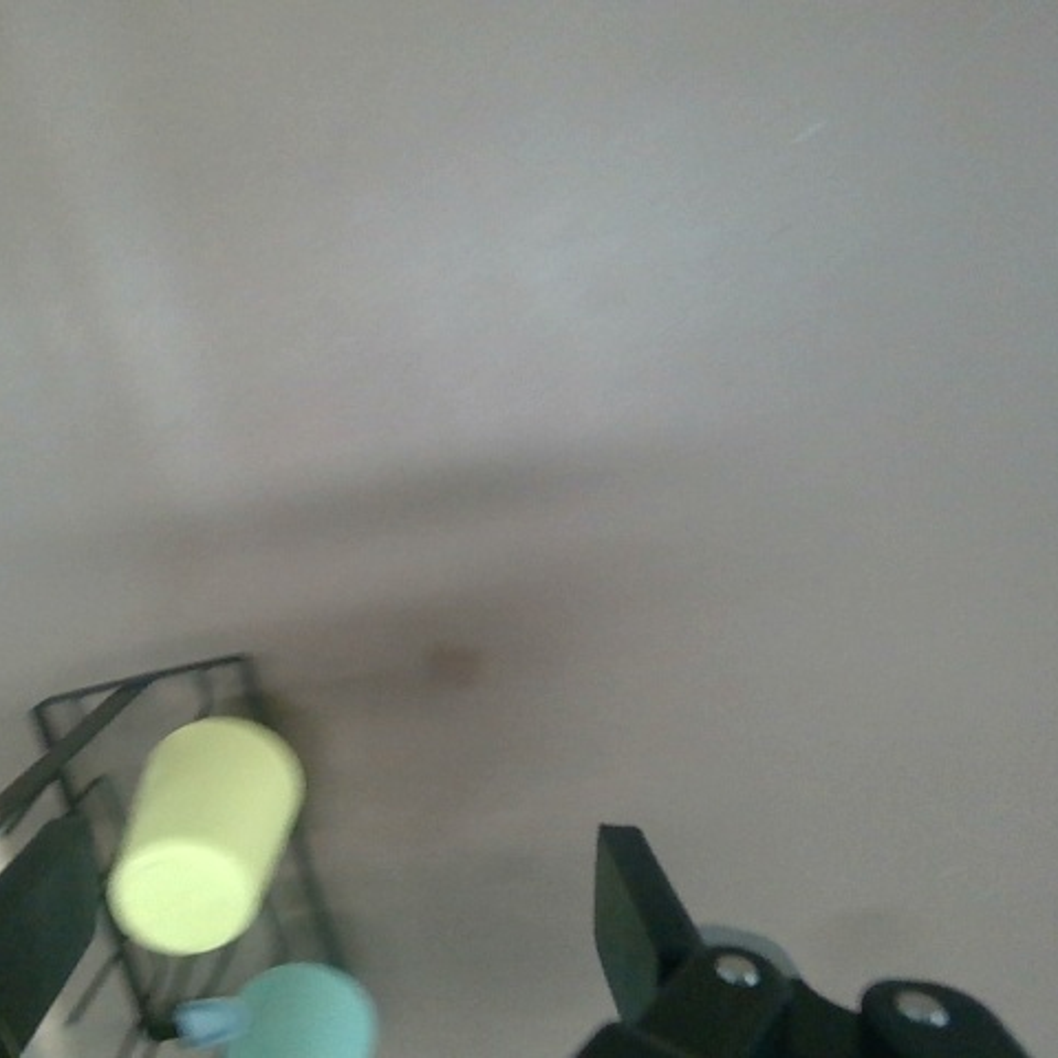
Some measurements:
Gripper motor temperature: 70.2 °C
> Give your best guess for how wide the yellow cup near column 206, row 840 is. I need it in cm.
6.5
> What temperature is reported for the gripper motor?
70.2 °C
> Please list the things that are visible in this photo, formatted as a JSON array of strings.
["pale yellow-green cup", "teal cup-like object with a light blue protrusion", "dark wire rack", "black gripper fingers", "grey surface"]
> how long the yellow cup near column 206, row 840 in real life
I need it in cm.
11.0
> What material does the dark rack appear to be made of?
The rack appears to be made of dark metal wire.
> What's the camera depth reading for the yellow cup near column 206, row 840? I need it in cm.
32.7
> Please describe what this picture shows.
The picture shows a dark wire rack holding a pale yellow-green cup, with a teal cup-like object nearby, against a plain grey surface, with parts of a black gripper visible at the edges.
